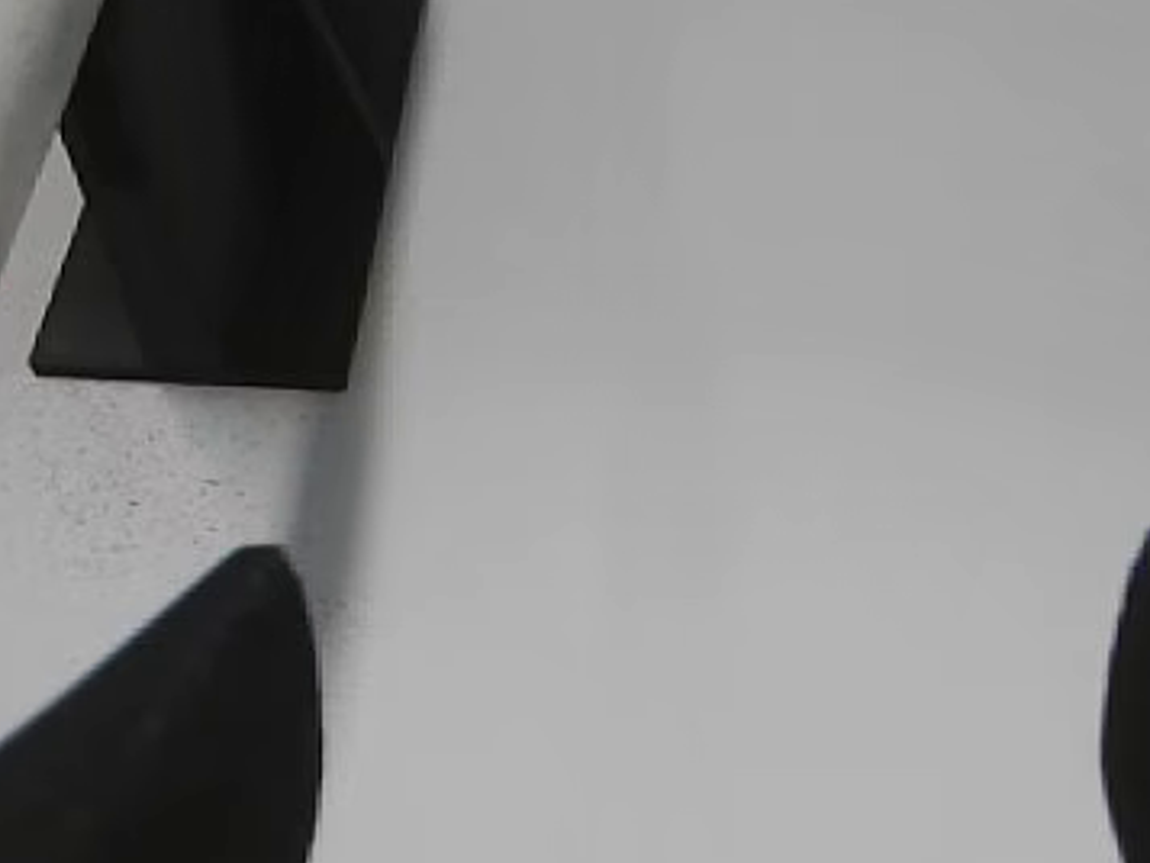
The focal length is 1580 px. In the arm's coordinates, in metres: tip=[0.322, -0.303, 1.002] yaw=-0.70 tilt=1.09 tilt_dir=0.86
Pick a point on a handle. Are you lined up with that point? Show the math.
Handle: at (11, 24)
Where the gripper would land if lowered vertically: below the picture
Error right in the picture ≈ -0.116 m
Error up in the picture ≈ 0.158 m
Picture right, in the arm's axes = (cos(yaw), sin(yaw)) = (cos(-0.70), sin(-0.70)) = (0.765, -0.644)
Picture up, in the arm's axes = (-sin(yaw), cos(yaw)) = (0.644, 0.765)
Move = error right × picture right + error up × picture up = -0.116 × (0.765, -0.644) + 0.158 × (0.644, 0.765) = (0.013, 0.196) m
Goal = tip + move = (0.322, -0.303) + (0.013, 0.196) = (0.335, -0.107) m
Distance to move = √(0.013² + 0.196²) = 0.196 m
Lined up (within 0.02 m)? 0.196 ≥ 0.02, so no
